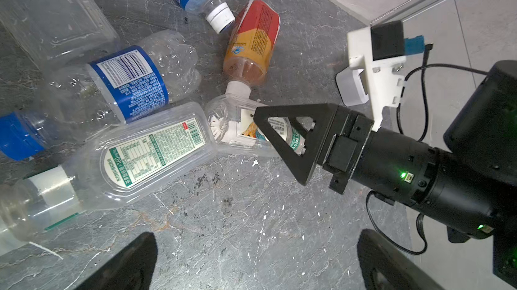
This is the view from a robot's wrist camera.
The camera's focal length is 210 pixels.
In the gripper frame, the vertical correction needed to align with the orange-red bottle at (252, 44) is 6 centimeters up.
The estimated depth of the orange-red bottle at (252, 44) from the camera is 26 centimeters.
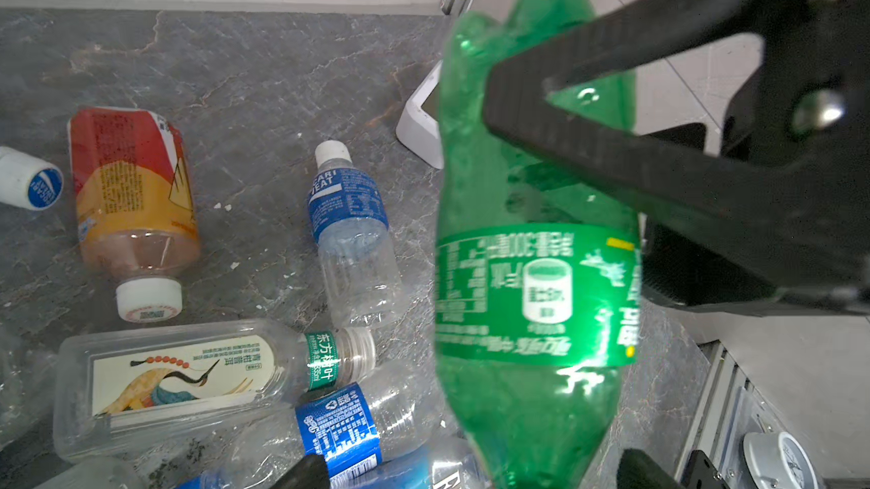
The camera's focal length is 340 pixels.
In the gripper frame, the vertical correction needed to align with the white digital clock at (418, 130) is 6 centimeters up.
The estimated depth of the white digital clock at (418, 130) from the camera is 39 centimeters.
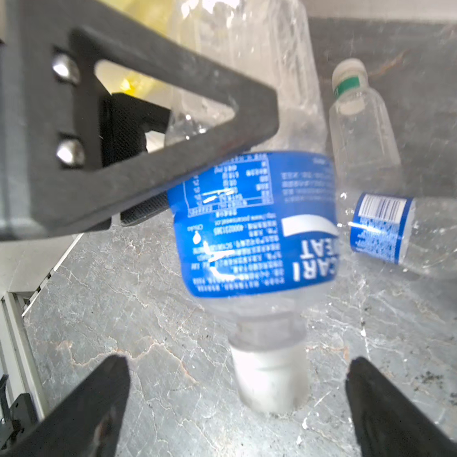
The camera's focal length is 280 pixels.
In the gripper frame, the vertical correction needed to align with the blue label at (257, 228) is 4 centimeters up.
The estimated depth of the blue label at (257, 228) from the camera is 9 centimeters.
